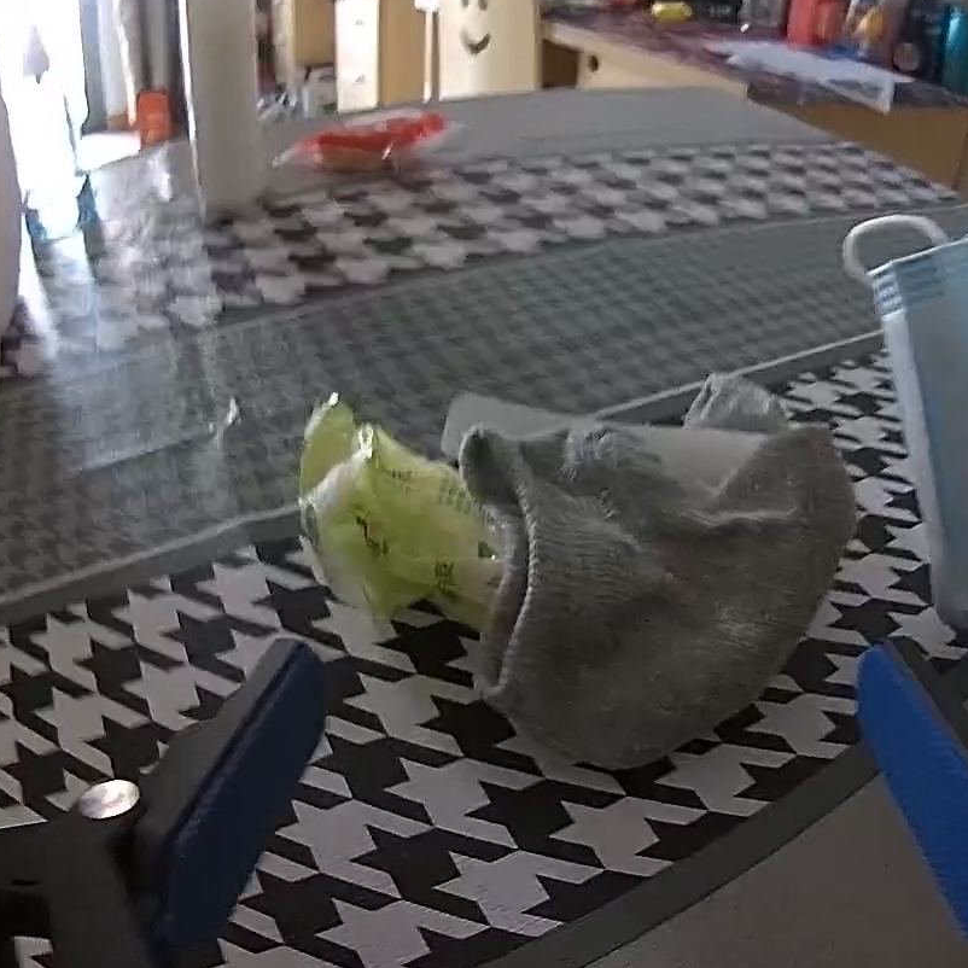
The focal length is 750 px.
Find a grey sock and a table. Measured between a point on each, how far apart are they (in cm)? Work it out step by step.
Grey sock: pixel (658, 554), depth ≈ 14.6 cm
Table: pixel (465, 820), depth ≈ 12.9 cm
Offset in the image plane ≈ 6.3 cm
Depth offset = 14.6 - 12.9 = 1.7 cm
Distance = √(offset in the image plane² + depth offset²) = √(6.3² + 1.7²) = 6.5 cm
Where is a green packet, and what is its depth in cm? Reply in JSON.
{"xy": [380, 512], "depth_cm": 14.3}
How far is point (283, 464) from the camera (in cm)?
20.1
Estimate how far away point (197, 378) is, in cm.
22.9
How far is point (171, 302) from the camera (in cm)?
26.7
